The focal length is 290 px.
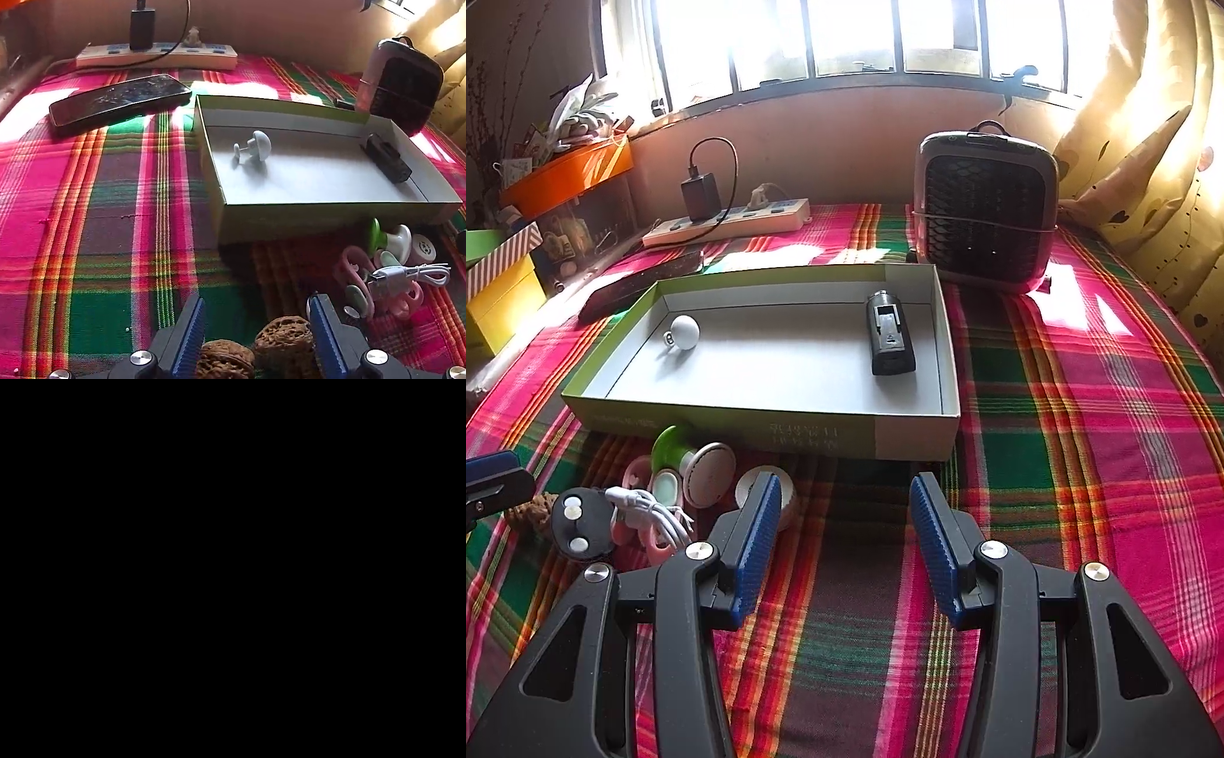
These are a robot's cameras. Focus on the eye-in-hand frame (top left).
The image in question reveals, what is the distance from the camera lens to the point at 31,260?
0.147 meters

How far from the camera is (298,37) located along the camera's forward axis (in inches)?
22.10

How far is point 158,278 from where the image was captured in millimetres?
156

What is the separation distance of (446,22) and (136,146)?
2.393ft

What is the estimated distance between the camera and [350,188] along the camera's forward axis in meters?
0.247

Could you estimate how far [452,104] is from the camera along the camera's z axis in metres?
0.646

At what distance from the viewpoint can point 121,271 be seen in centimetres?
15.5

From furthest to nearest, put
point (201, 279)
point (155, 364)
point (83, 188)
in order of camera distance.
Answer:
point (83, 188)
point (201, 279)
point (155, 364)

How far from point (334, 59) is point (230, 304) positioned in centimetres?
63.4

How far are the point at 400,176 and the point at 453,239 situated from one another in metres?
0.088

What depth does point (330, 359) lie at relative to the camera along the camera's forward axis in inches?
2.93

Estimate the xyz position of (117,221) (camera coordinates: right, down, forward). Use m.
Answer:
(-0.078, 0.019, 0.182)

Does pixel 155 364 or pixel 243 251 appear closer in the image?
pixel 155 364

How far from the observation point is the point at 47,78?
362mm

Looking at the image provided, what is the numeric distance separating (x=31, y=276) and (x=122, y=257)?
0.064 metres

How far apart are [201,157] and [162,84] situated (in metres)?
0.159

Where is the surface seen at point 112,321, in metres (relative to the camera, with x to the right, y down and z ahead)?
(-0.066, 0.067, 0.132)

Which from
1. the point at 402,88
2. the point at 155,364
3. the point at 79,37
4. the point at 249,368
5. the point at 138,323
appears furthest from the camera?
the point at 79,37

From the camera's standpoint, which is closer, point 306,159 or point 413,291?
point 413,291

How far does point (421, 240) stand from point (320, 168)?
115mm

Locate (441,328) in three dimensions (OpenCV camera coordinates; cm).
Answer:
(15.2, 9.7, 14.9)

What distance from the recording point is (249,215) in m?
0.162

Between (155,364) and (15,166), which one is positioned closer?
(155,364)
